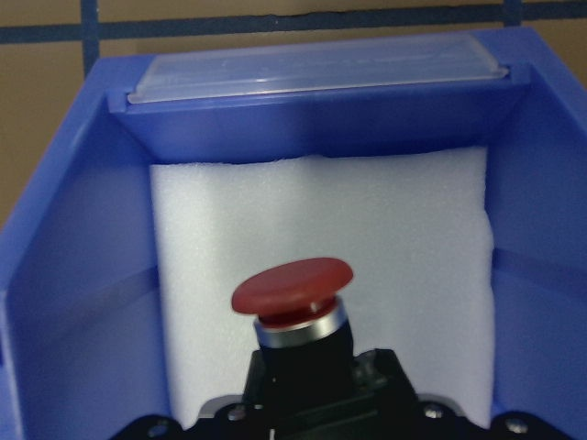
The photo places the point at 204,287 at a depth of 227 millimeters.
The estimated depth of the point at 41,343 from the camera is 149 millimeters.
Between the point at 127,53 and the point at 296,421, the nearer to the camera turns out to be the point at 296,421.
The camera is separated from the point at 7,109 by 248 millimeters.
